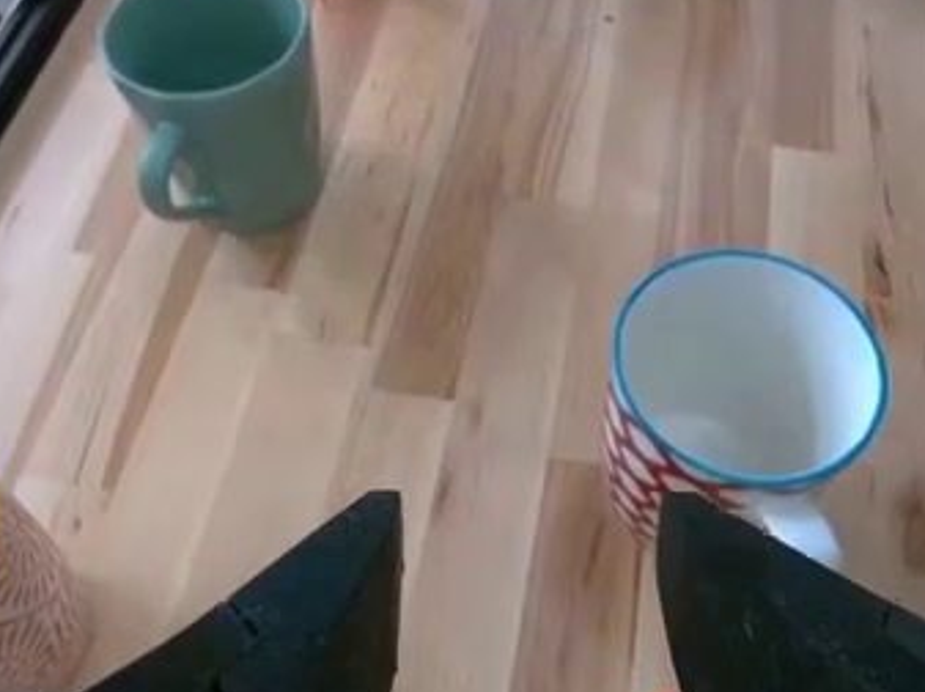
Input: If a scanner read the photo column by column starting from the right, which would it reach first: the green mug at x=209, y=53 or the blue-rimmed mug at x=750, y=369? Return JSON.
Output: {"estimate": "the blue-rimmed mug"}
Input: To switch this shot from landscape to portrait, suppose you rotate it a quarter turn to the left, counterclockwise. Would the blue-rimmed mug at x=750, y=369 then sit above or below the green mug at x=209, y=53? Return JSON.
Output: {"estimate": "above"}
